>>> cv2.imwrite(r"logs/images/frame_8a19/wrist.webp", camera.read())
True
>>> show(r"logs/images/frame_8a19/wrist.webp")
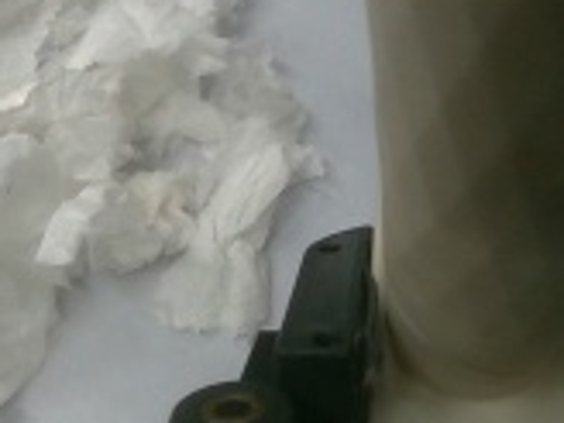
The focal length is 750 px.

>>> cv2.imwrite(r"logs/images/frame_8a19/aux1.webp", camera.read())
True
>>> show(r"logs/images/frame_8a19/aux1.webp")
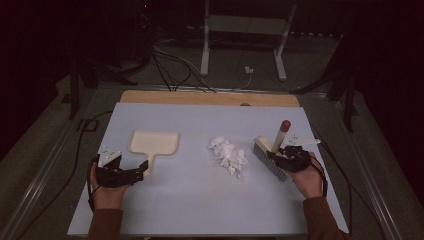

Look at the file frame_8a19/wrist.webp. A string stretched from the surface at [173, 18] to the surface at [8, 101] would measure 4.8 cm.
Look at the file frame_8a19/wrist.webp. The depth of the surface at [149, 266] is 20.7 cm.
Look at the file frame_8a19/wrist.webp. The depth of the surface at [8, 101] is 20.0 cm.
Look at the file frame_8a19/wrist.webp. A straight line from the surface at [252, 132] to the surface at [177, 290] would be 5.3 cm long.
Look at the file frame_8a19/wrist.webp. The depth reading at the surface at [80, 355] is 19.4 cm.
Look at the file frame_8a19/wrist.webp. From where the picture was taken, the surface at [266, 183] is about 21.1 cm away.
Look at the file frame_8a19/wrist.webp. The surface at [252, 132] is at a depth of 22.5 cm.
